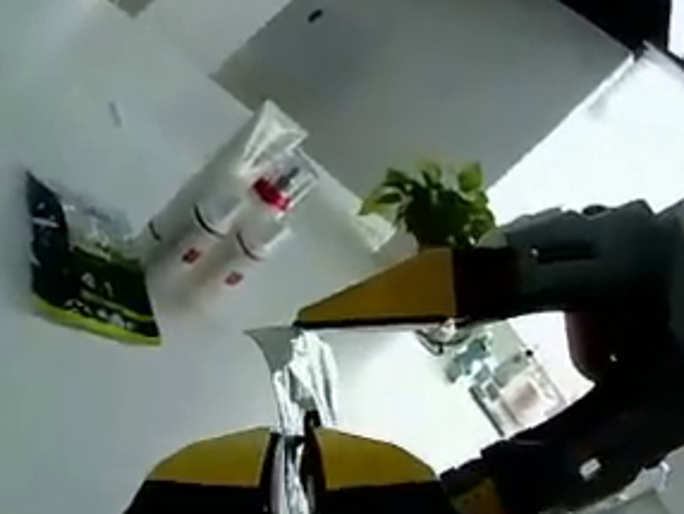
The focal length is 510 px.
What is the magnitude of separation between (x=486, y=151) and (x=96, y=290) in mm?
2860

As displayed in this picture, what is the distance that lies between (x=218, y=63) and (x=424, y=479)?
328.8 cm

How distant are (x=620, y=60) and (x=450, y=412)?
9.352ft

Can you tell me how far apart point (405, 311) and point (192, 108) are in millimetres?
885

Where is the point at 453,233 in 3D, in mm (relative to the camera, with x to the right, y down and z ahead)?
(292, -58, 1301)

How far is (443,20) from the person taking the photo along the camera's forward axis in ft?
10.47

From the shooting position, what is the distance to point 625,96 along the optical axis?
8.883 ft

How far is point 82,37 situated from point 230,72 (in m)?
3.23

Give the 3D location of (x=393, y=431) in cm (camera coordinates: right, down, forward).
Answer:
(7.2, 23.4, 64.8)

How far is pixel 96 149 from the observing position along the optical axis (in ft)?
1.63

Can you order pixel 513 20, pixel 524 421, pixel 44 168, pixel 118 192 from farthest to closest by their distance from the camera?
1. pixel 513 20
2. pixel 524 421
3. pixel 118 192
4. pixel 44 168

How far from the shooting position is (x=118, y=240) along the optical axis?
0.42m

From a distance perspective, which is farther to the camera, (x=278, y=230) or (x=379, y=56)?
(x=379, y=56)

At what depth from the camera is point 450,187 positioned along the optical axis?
138.5 cm

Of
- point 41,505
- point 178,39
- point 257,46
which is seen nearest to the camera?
point 41,505

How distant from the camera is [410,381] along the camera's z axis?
0.87m

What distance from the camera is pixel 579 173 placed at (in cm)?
272.2

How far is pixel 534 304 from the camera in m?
0.15

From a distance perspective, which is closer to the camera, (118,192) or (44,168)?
(44,168)

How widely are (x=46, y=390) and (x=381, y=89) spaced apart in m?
3.24

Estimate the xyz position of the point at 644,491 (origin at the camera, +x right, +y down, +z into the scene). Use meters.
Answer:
(1.247, 0.983, 1.631)

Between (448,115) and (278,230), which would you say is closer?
(278,230)

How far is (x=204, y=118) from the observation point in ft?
3.11
